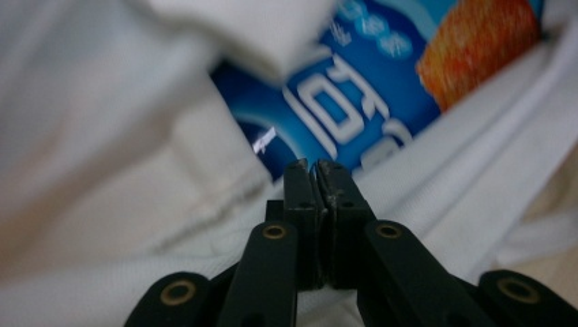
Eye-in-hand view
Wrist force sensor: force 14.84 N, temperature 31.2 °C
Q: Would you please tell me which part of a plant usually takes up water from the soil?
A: The roots
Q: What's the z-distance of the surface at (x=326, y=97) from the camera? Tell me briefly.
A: That's 13.5 cm.
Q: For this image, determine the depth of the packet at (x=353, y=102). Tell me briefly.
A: Approximately 13.5 cm.
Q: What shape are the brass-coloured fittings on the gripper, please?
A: Round, like rings
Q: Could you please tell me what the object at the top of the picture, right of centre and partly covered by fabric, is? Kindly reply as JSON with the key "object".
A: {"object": "blue food packet"}
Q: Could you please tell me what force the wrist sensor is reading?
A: The wrist sensor is reading a force of 14.84 N.
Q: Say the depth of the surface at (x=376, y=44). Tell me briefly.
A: Close to 14.1 cm.
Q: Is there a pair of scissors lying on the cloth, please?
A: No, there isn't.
